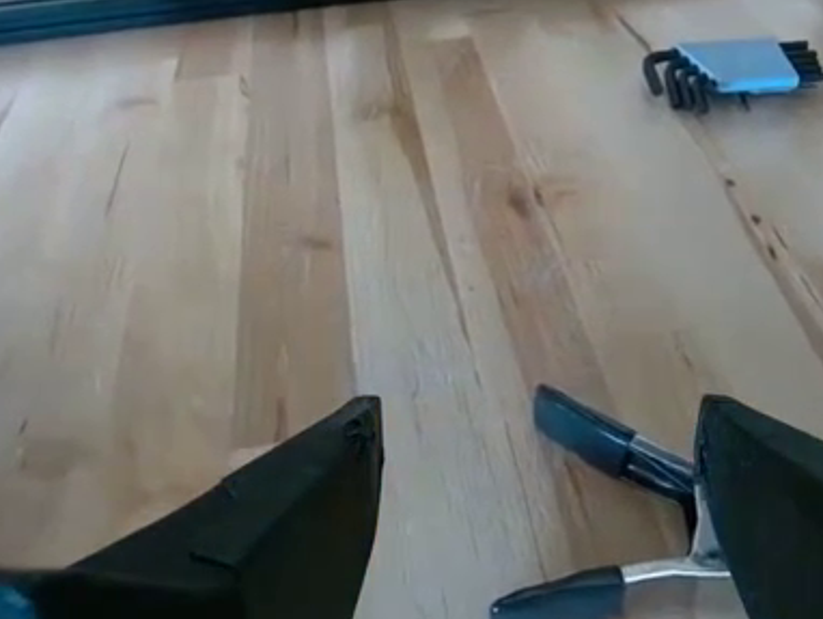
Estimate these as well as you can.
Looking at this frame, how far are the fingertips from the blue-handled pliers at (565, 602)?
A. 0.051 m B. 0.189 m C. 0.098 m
C
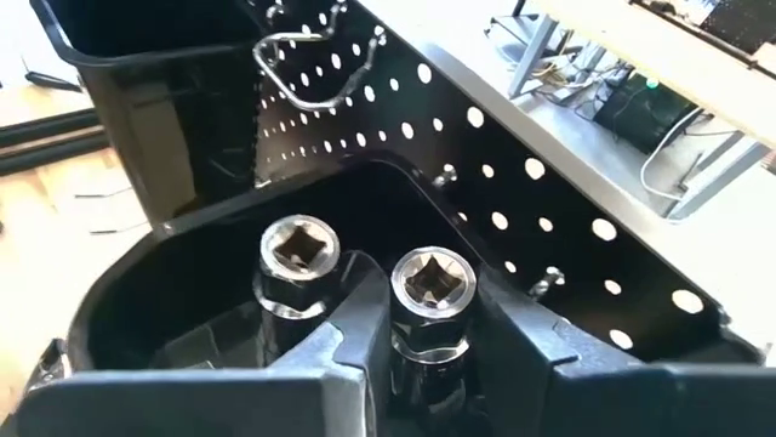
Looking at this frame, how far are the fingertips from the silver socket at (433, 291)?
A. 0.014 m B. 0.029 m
A
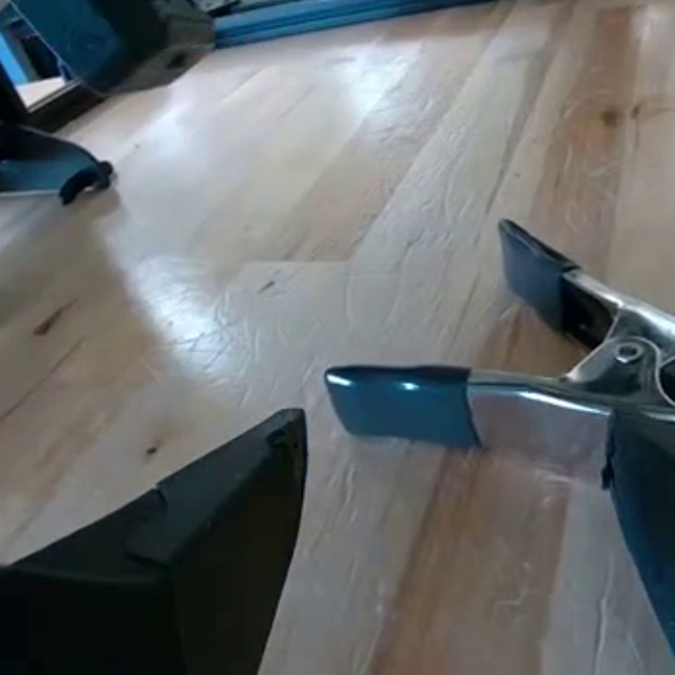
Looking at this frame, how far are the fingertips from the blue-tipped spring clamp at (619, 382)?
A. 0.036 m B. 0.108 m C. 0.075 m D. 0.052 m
A
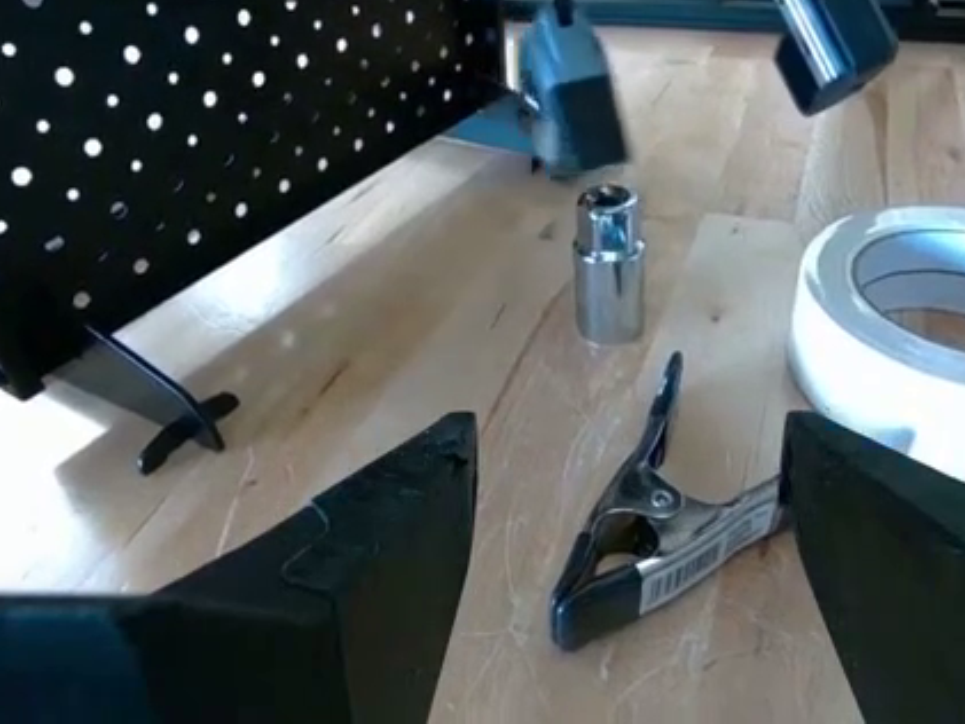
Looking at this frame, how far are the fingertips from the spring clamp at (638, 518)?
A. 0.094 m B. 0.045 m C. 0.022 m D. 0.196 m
A
